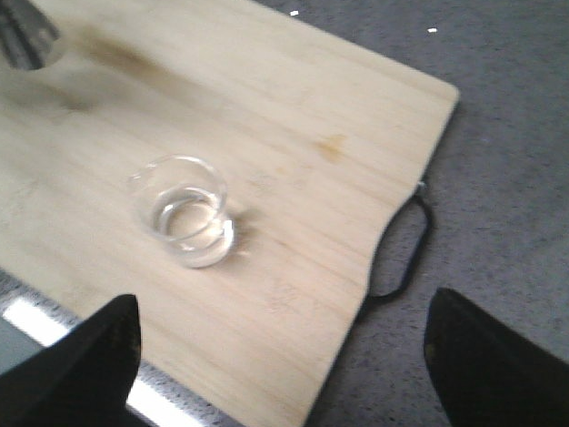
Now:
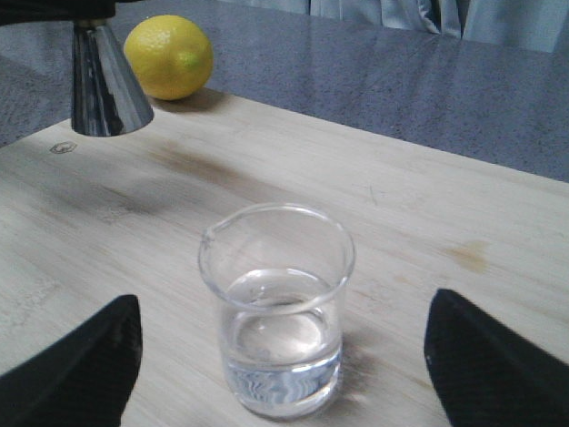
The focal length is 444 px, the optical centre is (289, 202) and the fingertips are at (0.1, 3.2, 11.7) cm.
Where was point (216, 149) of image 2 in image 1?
[132, 34]
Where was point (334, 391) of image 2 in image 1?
[229, 251]
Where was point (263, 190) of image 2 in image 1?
[177, 85]
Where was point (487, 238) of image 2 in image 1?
[347, 131]
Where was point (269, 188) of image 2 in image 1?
[182, 82]
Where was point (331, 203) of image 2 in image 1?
[234, 99]
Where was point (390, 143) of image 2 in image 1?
[288, 26]
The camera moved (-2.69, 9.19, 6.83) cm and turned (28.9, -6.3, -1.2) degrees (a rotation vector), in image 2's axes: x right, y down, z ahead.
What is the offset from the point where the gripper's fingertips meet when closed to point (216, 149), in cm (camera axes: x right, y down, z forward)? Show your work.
Same point in image 1: (132, 34)
Lens distortion: small
Without the rotation = (132, 34) rotated by (-28.9, 6.3, 1.2) degrees = (194, 265)
Shift in y = 265 - 149 = 116 px
Pixels from centre = 265 - 202 = 63 px
Depth = (focal length · move down - pixels from centre · move ahead) / shift = (444 · 9.19 - 63 · 6.83) / 116 = (4080.36 - 430.29) / 116 = 3650.07 / 116 = 31.5 cm
Right of the camera = (x - centre x) · depth / focal length = (216 - 289) · 31.5 / 444 = -5.2 cm
Down from the camera = (y - centre y) · depth / focal length = (149 - 202) · 31.5 / 444 = -3.8 cm
From the fingertips = (right, down, depth) - fingertips = (-5.2, -3.8, 31.5) - (0.1, 3.2, 11.7) = (-5.3, -7.0, 19.8) cm
Between the fingers? no
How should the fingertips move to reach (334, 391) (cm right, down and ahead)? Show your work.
Same point in image 1: (229, 251)
Lens distortion: small
Without the rotation = (229, 251) rotated by (-28.9, 6.3, 1.2) degrees = (268, 512)
Shift in y = 512 - 391 = 121 px
Pixels from centre = 512 - 202 = 310 px
Depth = (focal length · move down - pixels from centre · move ahead) / shift = (444 · 9.19 - 310 · 6.83) / 121 = (4080.36 - 2117.3) / 121 = 1963.06 / 121 = 16.2 cm
Right of the camera = (x - centre x) · depth / focal length = (334 - 289) · 16.2 / 444 = 1.6 cm
Down from the camera = (y - centre y) · depth / focal length = (391 - 202) · 16.2 / 444 = 6.9 cm
From the fingertips = (right, down, depth) - fingertips = (1.6, 6.9, 16.2) - (0.1, 3.2, 11.7) = (1.5, 3.7, 4.5) cm
Between the fingers? no
